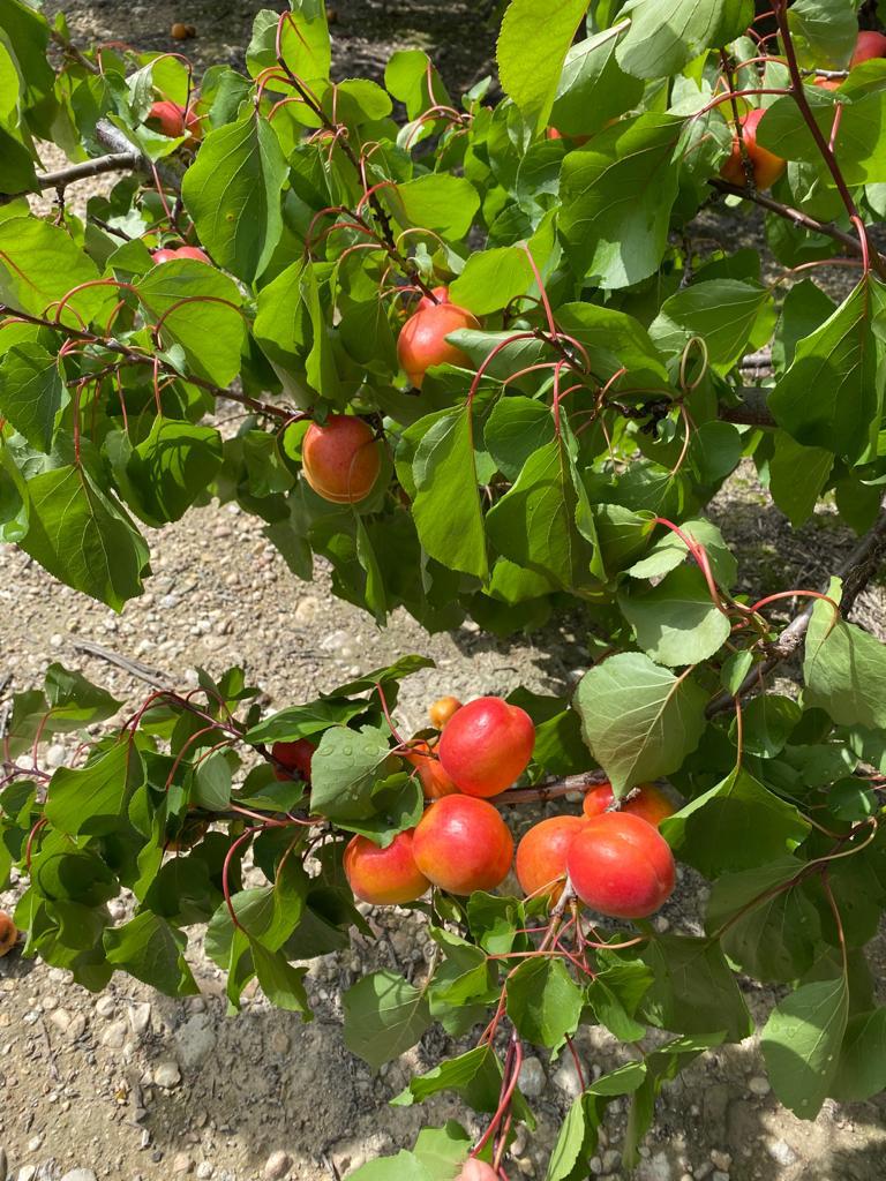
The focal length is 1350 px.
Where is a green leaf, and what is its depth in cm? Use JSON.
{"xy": [238, 195], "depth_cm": 66.3}
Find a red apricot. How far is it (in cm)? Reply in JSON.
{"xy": [621, 866], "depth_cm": 60.9}
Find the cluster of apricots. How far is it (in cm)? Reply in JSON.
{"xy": [486, 842], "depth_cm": 66.4}
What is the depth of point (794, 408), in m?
0.633
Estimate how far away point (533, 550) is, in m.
0.621
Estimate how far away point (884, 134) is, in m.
0.602
